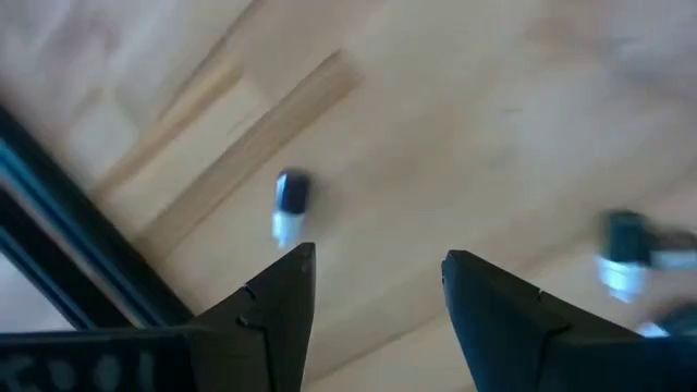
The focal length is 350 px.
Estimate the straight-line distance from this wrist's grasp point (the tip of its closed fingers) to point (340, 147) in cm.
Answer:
11.3

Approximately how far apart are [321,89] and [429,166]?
76mm

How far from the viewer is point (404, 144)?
203mm

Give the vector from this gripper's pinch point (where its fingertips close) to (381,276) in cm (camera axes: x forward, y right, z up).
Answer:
(12.0, 0.9, -3.1)

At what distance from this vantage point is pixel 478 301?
8.4 centimetres

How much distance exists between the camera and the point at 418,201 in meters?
0.211

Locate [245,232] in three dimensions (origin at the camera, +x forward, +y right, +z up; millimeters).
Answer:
(238, -72, -22)

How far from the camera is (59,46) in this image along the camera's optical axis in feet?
0.725

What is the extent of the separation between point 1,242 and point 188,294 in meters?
0.151

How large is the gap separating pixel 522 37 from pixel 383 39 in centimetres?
7.0

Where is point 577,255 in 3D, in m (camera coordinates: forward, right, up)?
(0.204, 0.132, -0.033)

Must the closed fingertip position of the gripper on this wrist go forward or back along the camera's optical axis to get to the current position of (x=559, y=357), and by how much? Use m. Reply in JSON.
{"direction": "back", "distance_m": 0.051}

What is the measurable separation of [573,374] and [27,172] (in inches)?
12.82

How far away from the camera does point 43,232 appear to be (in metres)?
0.267

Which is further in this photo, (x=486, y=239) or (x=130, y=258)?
(x=130, y=258)

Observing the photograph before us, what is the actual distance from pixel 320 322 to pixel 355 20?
7.68 inches

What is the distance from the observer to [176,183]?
9.28 inches

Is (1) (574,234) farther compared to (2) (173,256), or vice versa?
(2) (173,256)

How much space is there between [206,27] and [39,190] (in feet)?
0.557

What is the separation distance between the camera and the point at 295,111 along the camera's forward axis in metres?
0.208

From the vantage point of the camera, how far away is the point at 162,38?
208 mm

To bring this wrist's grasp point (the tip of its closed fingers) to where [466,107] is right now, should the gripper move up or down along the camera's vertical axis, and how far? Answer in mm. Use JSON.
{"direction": "up", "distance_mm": 69}

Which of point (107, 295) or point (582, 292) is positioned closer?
point (582, 292)

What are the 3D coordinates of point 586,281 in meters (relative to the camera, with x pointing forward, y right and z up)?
(0.207, 0.139, -0.049)

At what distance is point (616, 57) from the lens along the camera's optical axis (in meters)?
0.172
